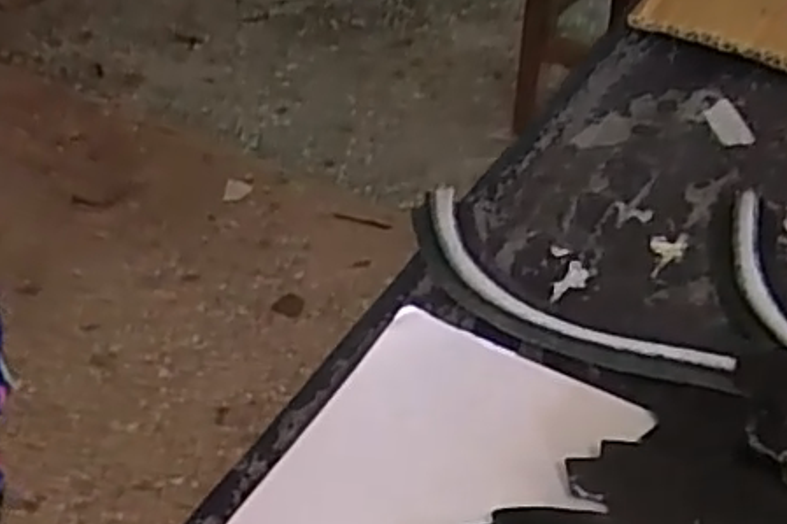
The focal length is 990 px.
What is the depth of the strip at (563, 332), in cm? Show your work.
Edges: (420, 204), (737, 393)
True size: about 10.0 cm
Size in pixels = sqrt((737 - 420)^2 + (393 - 204)^2) = 369 px
Distance = focal length * true size / size in pixels = 990 * 10.0 / 369 = 26.8 cm
